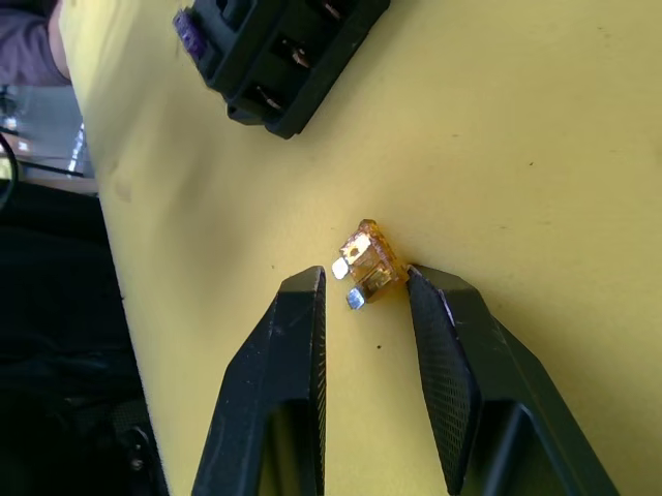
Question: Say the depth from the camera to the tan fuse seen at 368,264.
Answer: 4.1 inches.

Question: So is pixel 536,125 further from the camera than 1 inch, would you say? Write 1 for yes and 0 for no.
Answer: 1

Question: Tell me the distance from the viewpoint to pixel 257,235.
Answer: 5.6 inches.

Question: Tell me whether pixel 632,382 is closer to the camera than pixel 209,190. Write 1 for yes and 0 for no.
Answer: 1

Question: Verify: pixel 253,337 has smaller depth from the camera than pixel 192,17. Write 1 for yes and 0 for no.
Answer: 1

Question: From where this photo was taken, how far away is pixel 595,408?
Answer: 2.7 inches.

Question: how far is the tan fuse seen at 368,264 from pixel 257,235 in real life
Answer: 2.1 inches.

